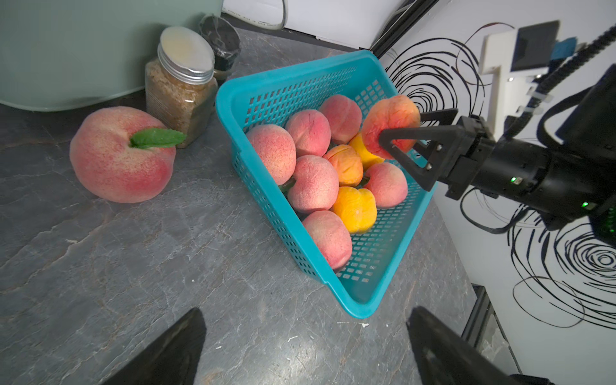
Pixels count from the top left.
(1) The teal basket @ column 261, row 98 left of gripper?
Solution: Yes.
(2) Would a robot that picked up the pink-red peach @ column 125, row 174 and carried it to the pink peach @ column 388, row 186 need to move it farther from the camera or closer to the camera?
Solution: Farther.
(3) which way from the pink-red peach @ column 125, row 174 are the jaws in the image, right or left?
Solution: Right.
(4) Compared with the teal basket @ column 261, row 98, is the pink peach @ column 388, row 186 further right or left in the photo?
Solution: Right.
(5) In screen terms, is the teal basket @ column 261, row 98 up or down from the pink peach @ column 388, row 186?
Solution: Up.
